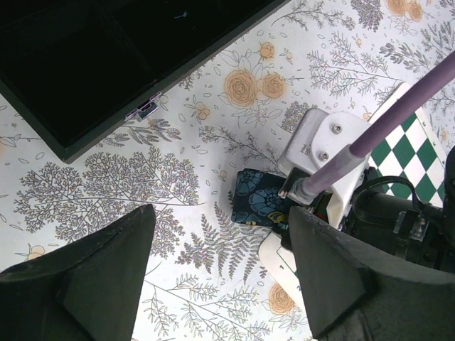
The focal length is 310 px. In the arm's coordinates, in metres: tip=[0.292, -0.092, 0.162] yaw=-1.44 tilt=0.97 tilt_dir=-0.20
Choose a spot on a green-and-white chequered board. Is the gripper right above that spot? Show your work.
Green-and-white chequered board: pixel (409, 156)
Going straight down, the gripper lands at: (151, 196)
Error right in the picture: about 0.366 m
Error up in the picture: about 0.050 m
Picture right, in the arm's axes = (cos(yaw), sin(yaw)) = (cos(-1.44), sin(-1.44)) = (0.130, -0.991)
Picture up, in the arm's axes = (-sin(yaw), cos(yaw)) = (0.991, 0.130)
Move = error right * picture right + error up * picture up = 0.366 * (0.130, -0.991) + 0.050 * (0.991, 0.130) = (0.097, -0.356) m
New position = tip + move = (0.292, -0.092) + (0.097, -0.356) = (0.389, -0.448) m
Distance to move = sqrt(0.097^2 + (-0.356)^2) = 0.369 m
Lined up (within 0.02 m)? 0.369 >= 0.02, so no
